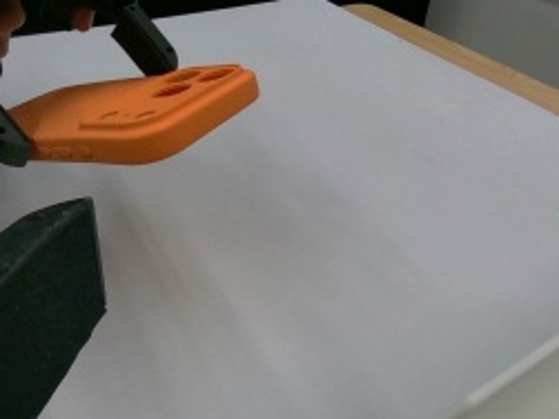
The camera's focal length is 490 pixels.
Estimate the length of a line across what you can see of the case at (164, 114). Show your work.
Real size ≈ 9.1 cm
Opposite edges: (27, 137), (251, 101)
Size in pixels = √((251 − 27)² + (137 − 101)²) = 227 px
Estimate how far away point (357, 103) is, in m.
0.45
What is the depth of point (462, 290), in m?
0.27
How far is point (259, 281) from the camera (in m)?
0.27
